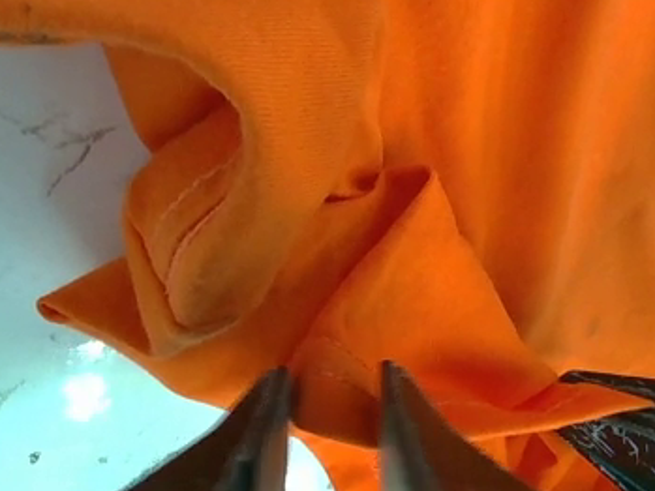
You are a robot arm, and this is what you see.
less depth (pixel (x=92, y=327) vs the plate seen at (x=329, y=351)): No plate in this image
orange cloth pixel: (x=629, y=119)
